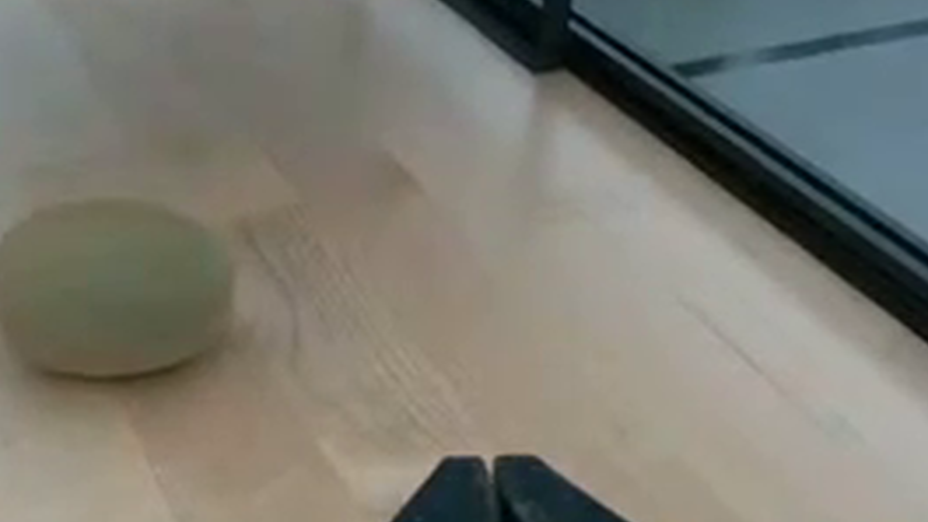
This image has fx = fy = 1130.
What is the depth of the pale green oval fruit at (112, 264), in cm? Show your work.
Real span ≈ 5.2 cm
Opposite edges: (112, 201), (112, 376)
Span in pixels = 376 − 201 = 175 px
Distance = focal length × real span ÷ span in pixels = 1130 × 5.2 ÷ 175 = 33.6 cm
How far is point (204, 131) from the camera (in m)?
0.47
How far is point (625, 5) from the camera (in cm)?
281.0
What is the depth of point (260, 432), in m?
0.33
